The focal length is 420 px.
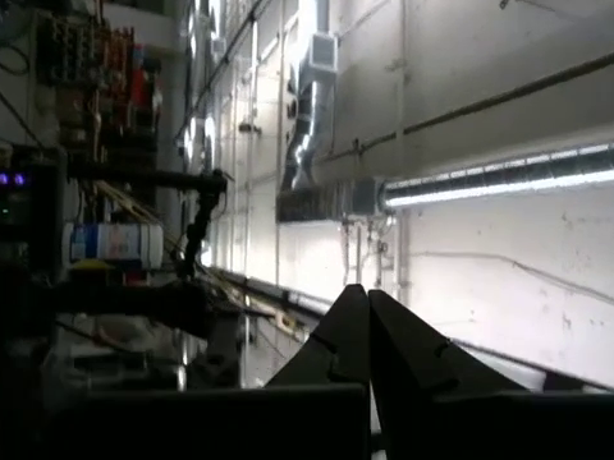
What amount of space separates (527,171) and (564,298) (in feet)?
2.039

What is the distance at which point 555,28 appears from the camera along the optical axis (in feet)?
6.284

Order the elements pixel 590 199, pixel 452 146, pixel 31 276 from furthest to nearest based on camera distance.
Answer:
pixel 452 146
pixel 590 199
pixel 31 276

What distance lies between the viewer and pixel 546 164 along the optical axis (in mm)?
1811

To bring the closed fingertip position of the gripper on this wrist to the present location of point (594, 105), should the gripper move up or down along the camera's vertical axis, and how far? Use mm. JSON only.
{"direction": "up", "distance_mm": 584}

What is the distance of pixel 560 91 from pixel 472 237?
0.859 m

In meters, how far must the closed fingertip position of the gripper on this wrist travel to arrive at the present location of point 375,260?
2.918

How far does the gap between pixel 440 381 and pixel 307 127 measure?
3.739 metres

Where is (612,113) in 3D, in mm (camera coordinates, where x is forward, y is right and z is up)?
(1715, 1333, 512)

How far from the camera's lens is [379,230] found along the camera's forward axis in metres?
2.958

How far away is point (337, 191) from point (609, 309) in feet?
6.249

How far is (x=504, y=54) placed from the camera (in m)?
2.153

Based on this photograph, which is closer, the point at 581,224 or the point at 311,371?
the point at 311,371

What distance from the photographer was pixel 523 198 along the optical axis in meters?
2.031

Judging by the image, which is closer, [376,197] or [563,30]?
[563,30]

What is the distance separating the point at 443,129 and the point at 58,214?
218.5 cm

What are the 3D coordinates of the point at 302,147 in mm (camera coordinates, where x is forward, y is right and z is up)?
(3747, -34, 740)

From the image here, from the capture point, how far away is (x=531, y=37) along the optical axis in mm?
2018

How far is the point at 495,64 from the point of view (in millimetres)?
2200

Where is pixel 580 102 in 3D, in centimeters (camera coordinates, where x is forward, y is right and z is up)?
(182.9, 126.4, 59.0)

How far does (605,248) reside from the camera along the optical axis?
170.2cm

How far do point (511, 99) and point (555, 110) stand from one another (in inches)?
10.38

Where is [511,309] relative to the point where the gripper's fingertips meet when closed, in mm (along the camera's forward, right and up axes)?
(2002, 1061, -402)

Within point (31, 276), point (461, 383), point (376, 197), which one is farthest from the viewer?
point (376, 197)

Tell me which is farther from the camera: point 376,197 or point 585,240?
point 376,197

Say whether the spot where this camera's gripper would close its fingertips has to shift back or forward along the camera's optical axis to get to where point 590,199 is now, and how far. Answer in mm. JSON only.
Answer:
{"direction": "forward", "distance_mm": 1647}

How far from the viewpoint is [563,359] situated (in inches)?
73.59
